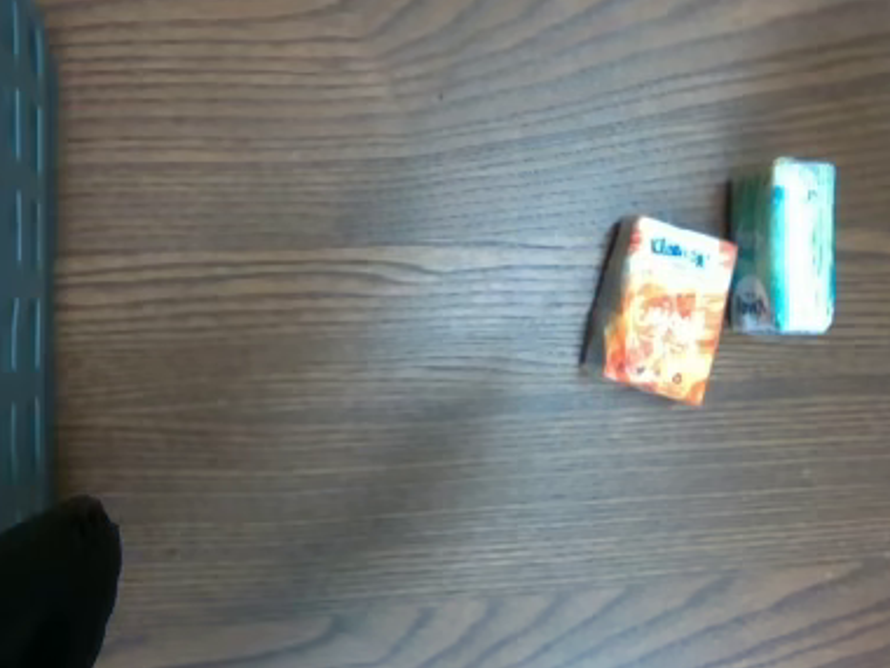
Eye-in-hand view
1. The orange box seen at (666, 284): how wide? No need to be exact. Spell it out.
Six centimetres.
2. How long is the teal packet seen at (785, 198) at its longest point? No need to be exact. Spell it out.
Seven centimetres.
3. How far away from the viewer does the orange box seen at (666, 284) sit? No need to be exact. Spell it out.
Thirty-four centimetres.
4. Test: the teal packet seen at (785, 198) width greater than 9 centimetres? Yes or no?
No.
